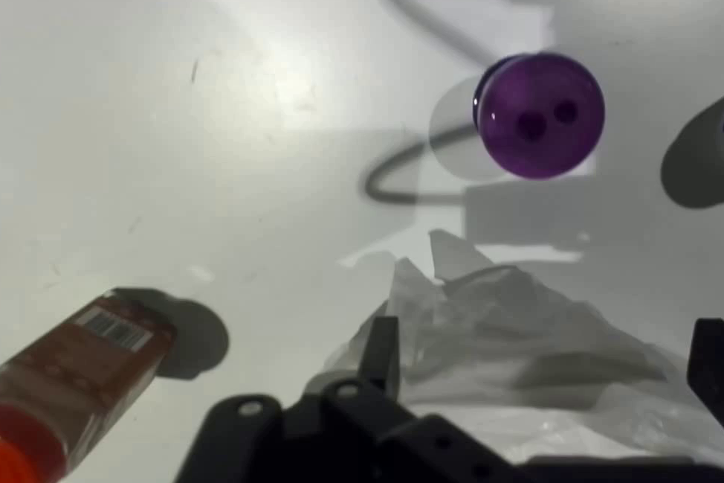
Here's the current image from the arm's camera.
gripper opening for the purple container at pixel (539, 110):
4.7 centimetres
the purple container at pixel (539, 110) camera range:
19.1 centimetres
